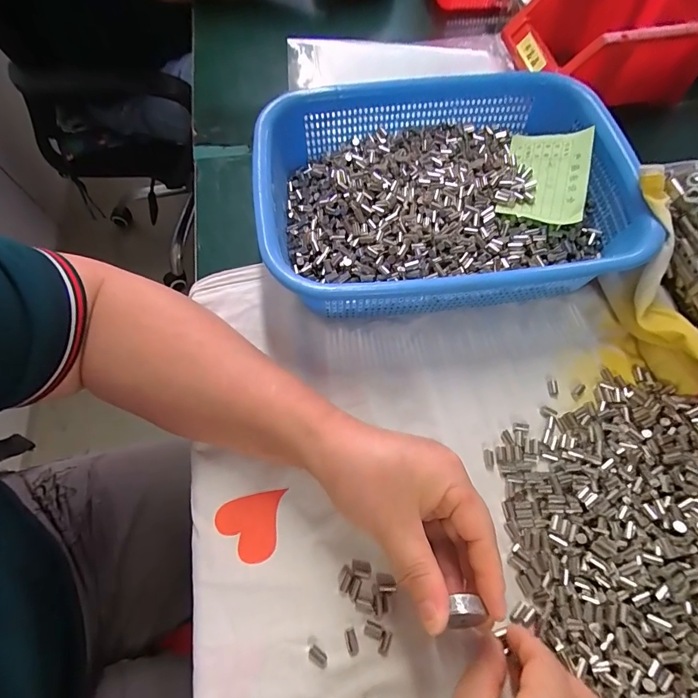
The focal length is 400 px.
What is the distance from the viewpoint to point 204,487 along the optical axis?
270 mm

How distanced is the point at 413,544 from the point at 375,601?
0.072 m

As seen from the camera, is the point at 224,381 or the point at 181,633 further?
the point at 181,633

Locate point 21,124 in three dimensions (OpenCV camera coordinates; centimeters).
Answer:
(-67.7, -46.3, 81.9)

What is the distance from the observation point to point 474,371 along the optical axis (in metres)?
0.306

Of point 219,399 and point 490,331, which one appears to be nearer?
point 219,399

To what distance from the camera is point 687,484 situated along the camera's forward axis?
0.829ft

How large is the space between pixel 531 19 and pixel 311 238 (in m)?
0.355

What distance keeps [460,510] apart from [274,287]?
22.2 centimetres

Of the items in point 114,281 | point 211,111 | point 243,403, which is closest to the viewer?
point 243,403

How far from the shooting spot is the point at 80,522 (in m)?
0.378

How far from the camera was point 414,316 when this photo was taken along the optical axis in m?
0.325

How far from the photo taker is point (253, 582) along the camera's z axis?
0.813 ft

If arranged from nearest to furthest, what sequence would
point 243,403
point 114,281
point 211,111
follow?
point 243,403, point 114,281, point 211,111

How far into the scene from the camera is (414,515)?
0.207m

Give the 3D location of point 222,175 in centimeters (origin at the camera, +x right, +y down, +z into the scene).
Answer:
(-12.5, -17.1, 39.2)

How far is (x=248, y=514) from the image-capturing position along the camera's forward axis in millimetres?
265

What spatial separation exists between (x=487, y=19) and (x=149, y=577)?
73.8 centimetres

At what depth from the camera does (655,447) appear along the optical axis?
27.0 centimetres

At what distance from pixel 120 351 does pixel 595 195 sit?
38.1cm

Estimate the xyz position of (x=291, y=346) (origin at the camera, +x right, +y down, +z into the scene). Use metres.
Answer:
(-0.044, -0.002, 0.308)

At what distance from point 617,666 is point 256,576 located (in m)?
0.215

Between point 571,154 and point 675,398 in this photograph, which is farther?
point 571,154
